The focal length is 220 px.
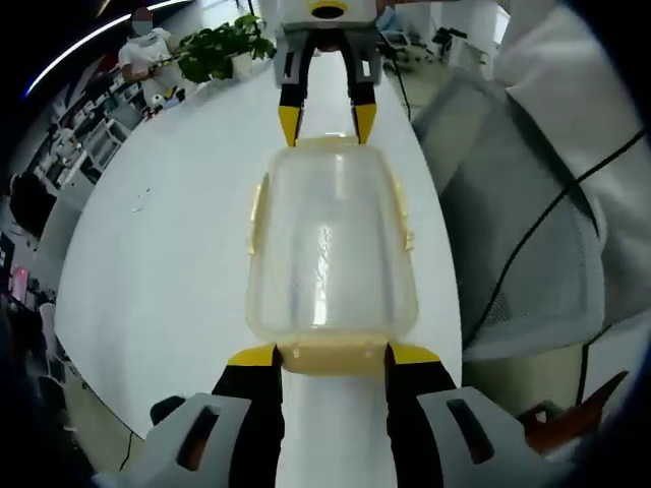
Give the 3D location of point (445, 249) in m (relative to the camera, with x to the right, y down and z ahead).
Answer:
(0.149, 0.006, 0.255)

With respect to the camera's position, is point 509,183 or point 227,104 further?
point 227,104

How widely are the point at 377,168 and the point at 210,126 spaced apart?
1.616 ft

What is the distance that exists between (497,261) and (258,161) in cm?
39.9

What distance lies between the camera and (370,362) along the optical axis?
0.11 metres

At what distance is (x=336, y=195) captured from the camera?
0.676 feet

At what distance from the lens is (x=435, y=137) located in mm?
336

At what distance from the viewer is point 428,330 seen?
0.702 feet

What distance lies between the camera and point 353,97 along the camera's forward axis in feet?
0.54

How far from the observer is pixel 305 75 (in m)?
0.16

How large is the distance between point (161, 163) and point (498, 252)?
715 millimetres

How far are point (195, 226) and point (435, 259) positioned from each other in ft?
1.17

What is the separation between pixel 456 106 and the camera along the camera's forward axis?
0.27 meters

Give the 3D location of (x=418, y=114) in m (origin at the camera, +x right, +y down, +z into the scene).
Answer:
(0.182, -0.270, 0.362)

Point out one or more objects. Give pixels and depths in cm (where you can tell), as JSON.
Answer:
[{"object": "clear plastic food container", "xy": [331, 244]}, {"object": "potted plant", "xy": [219, 43]}, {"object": "white worktop", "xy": [163, 254], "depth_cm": 28.2}]

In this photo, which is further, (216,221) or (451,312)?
(216,221)

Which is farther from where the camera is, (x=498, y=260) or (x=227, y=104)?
(x=227, y=104)

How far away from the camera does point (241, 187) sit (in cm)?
32.5
